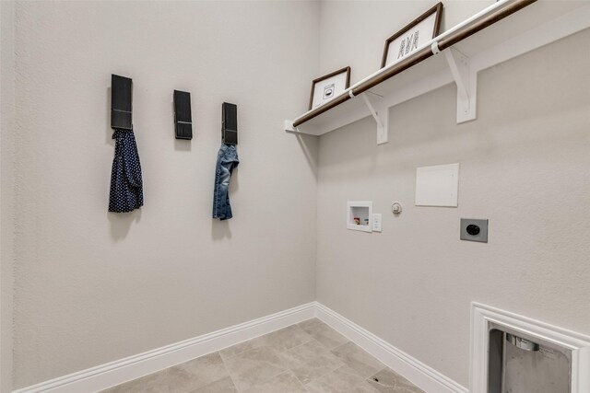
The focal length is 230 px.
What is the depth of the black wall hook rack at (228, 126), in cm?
180.1
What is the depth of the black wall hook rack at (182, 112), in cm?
163.0
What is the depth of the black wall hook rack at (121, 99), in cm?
142.1
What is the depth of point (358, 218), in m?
1.893
